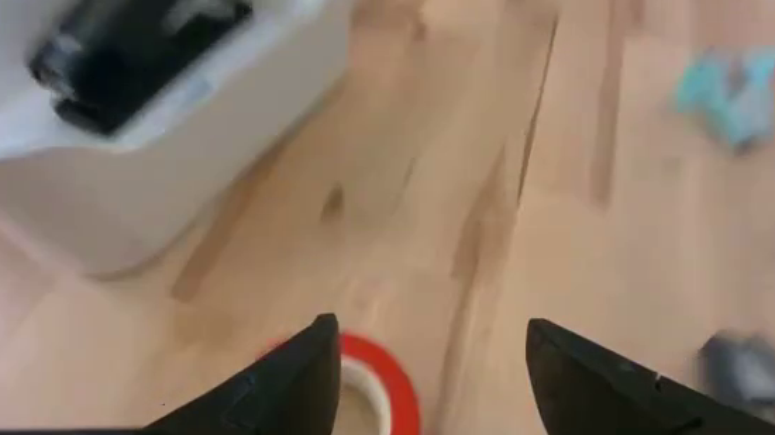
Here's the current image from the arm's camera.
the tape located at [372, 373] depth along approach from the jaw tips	4 centimetres
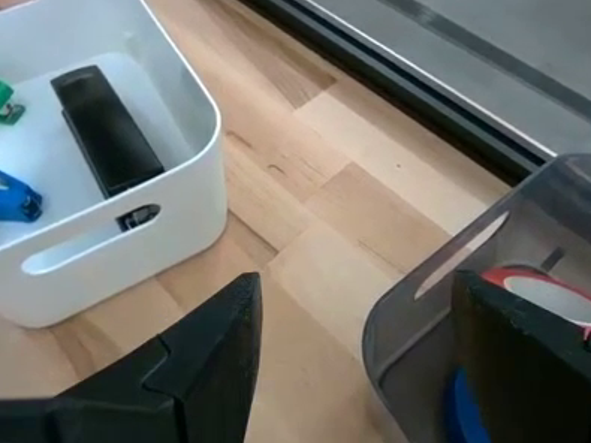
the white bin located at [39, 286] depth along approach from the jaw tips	9 centimetres
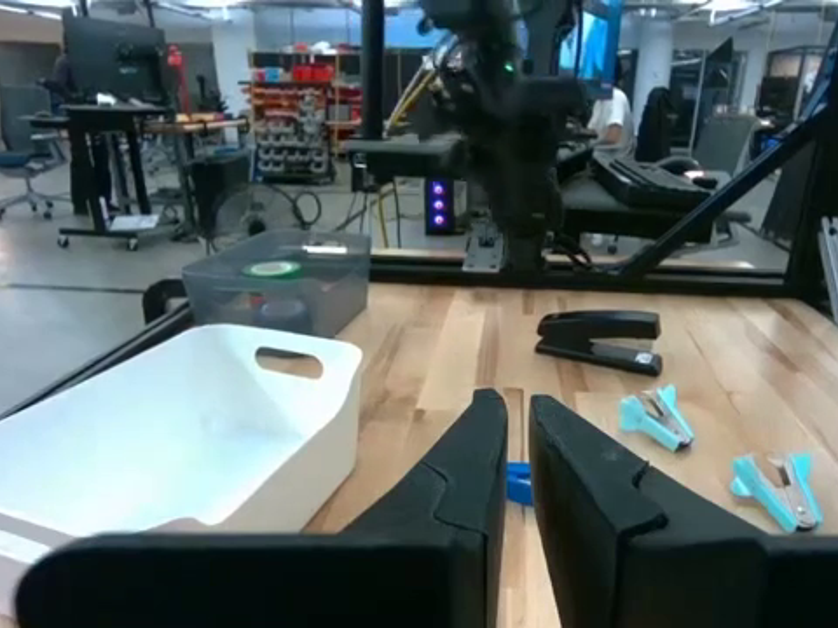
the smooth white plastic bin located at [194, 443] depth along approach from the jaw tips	24 centimetres
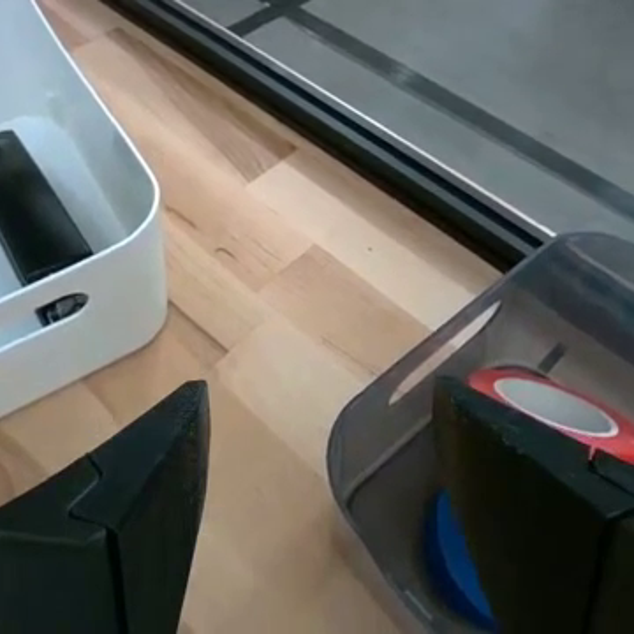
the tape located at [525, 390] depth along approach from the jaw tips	9 centimetres
